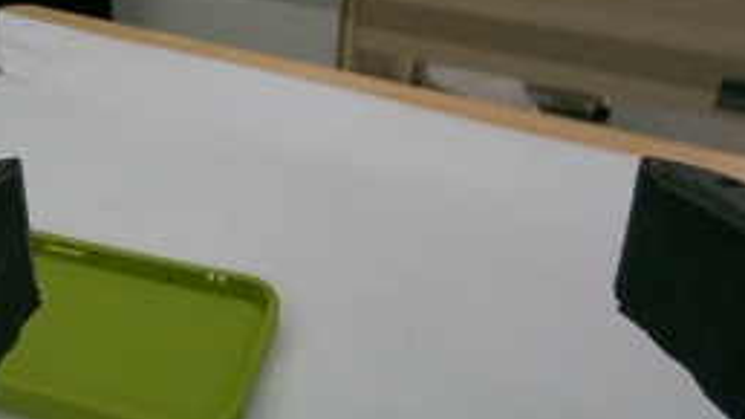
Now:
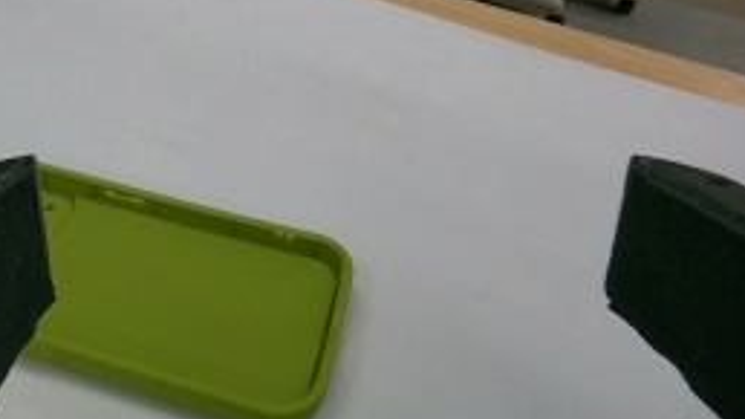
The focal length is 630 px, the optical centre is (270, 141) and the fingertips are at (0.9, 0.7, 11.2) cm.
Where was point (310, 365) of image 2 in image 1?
[228, 389]
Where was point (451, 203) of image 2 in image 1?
[388, 251]
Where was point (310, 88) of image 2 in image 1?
[260, 158]
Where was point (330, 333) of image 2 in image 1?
[251, 362]
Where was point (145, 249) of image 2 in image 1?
[79, 295]
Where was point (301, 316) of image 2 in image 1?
[226, 350]
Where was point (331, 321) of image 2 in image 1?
[252, 352]
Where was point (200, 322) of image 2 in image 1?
[124, 357]
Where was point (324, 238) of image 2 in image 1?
[254, 278]
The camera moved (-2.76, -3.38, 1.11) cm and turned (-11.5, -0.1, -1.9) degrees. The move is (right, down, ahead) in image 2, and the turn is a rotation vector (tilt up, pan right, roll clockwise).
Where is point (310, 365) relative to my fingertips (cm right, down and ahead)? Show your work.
Same point in image 1: (228, 389)
Lens distortion: small
Without the rotation = (228, 389) rotated by (11.5, 0.1, 1.9) degrees = (226, 251)
Disparity in y = 251 - 365 = -114 px
Pixels from centre = 251 - 141 = 110 px
Depth = (focal length * move down - pixels from centre * move ahead) / disparity = (630 * (-3.38) - 110 * 1.11) / (-114) = (-2129.4 - 122.1) / (-114) = -2251.5 / (-114) = 19.8 cm
Right of the camera = (x - centre x) * depth / focal length = (310 - 270) * 19.8 / 630 = 1.3 cm
Down from the camera = (y - centre y) * depth / focal length = (365 - 141) * 19.8 / 630 = 7.0 cm
Offset = (right, down, depth) - fingertips = (1.3, 7.0, 19.8) - (0.9, 0.7, 11.2) = (0.4, 6.3, 8.6) cm
Between the fingers? no
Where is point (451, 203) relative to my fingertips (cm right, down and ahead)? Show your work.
Same point in image 1: (388, 251)
Lens distortion: small
Without the rotation = (388, 251) rotated by (11.5, 0.1, 1.9) degrees = (386, 127)
Disparity in y = 127 - 203 = -76 px
Pixels from centre = 127 - 141 = -14 px
Depth = (focal length * move down - pixels from centre * move ahead) / disparity = (630 * (-3.38) - (-14) * 1.11) / (-76) = (-2129.4 - (-15.54)) / (-76) = -2113.86 / (-76) = 27.8 cm
Right of the camera = (x - centre x) * depth / focal length = (451 - 270) * 27.8 / 630 = 8.0 cm
Down from the camera = (y - centre y) * depth / focal length = (203 - 141) * 27.8 / 630 = 2.7 cm
Offset = (right, down, depth) - fingertips = (8.0, 2.7, 27.8) - (0.9, 0.7, 11.2) = (7.1, 2.0, 16.6) cm
Between the fingers? no
